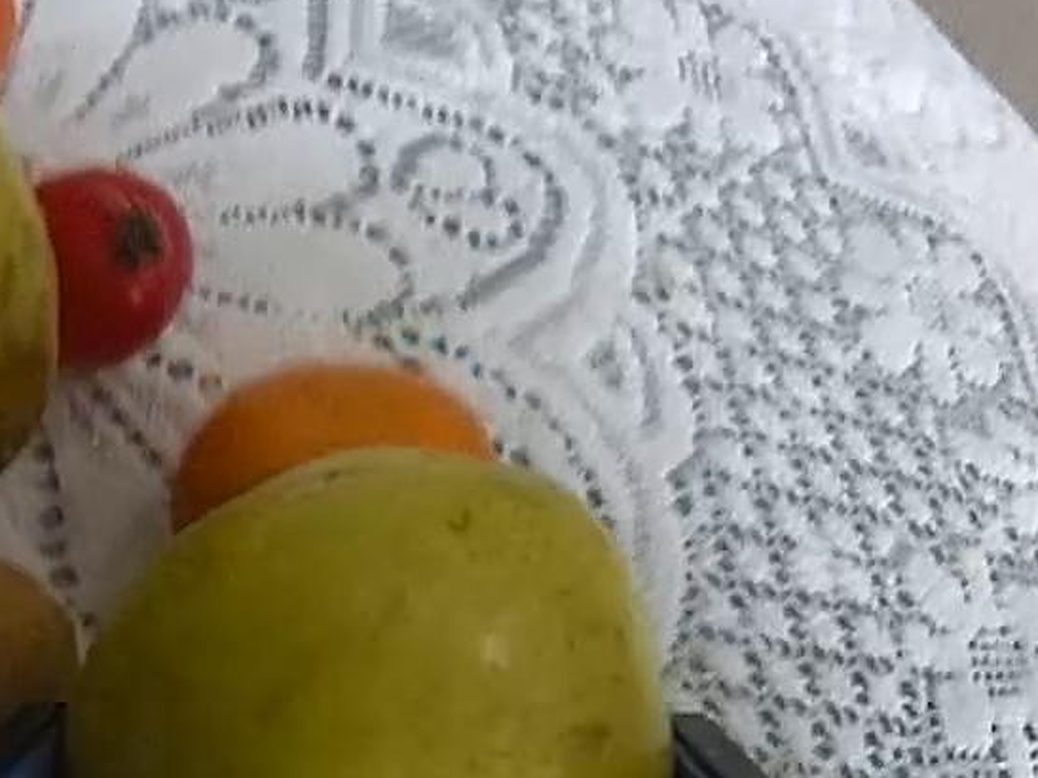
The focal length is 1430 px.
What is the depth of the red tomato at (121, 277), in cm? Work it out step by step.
Real span: about 2.7 cm
Edges: (107, 171), (132, 353)
Apparent span = sqrt((132 - 107)^2 + (353 - 171)^2) = 184 px
Distance from the camera = focal length * real span / apparent span = 1430 * 2.7 / 184 = 21.0 cm
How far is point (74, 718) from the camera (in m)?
0.12
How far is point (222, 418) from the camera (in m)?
0.20
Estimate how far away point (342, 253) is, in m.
0.25
